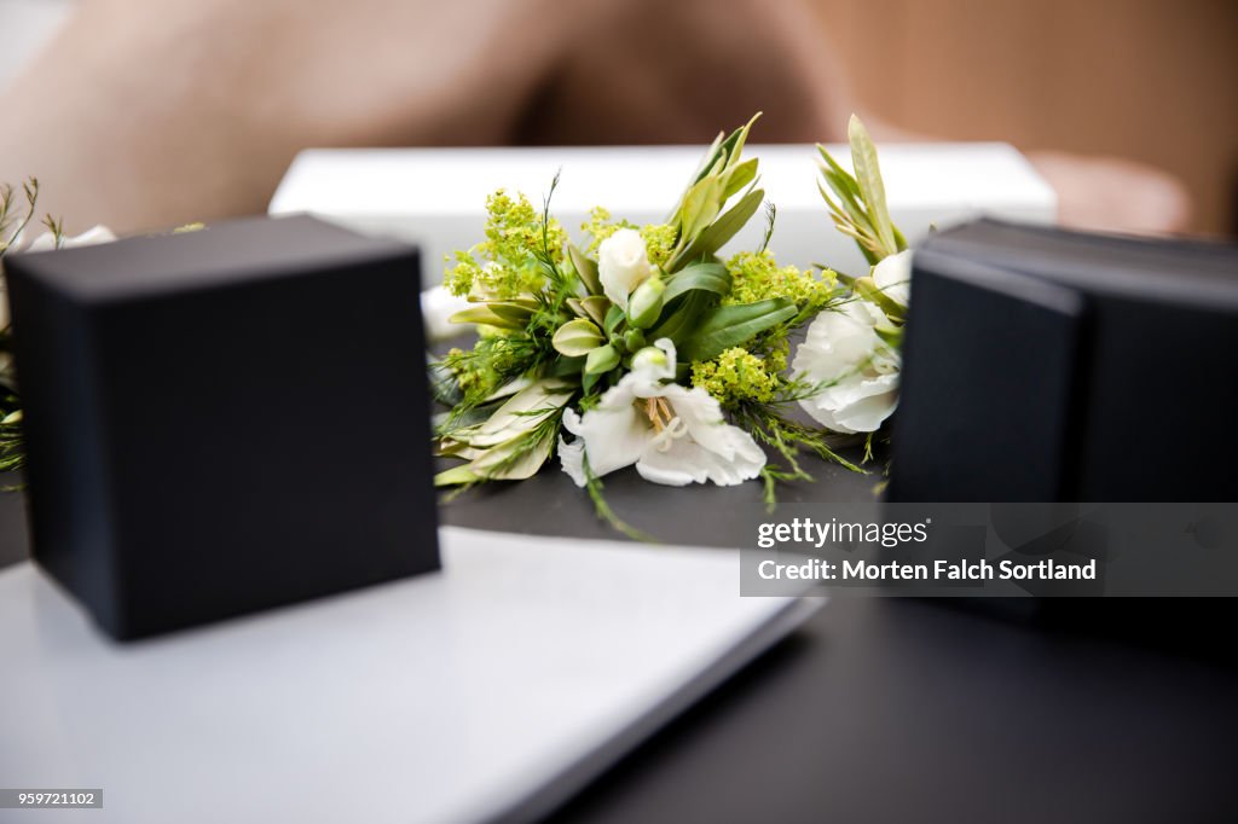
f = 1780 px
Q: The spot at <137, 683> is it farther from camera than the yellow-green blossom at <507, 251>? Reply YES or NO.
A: NO
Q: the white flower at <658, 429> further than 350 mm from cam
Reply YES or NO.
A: YES
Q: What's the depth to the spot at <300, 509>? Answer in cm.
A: about 41.9 cm
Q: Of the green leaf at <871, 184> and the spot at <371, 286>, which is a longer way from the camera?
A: the green leaf at <871, 184>
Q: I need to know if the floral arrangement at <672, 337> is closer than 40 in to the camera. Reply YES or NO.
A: YES
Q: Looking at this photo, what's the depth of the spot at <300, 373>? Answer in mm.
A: about 411 mm
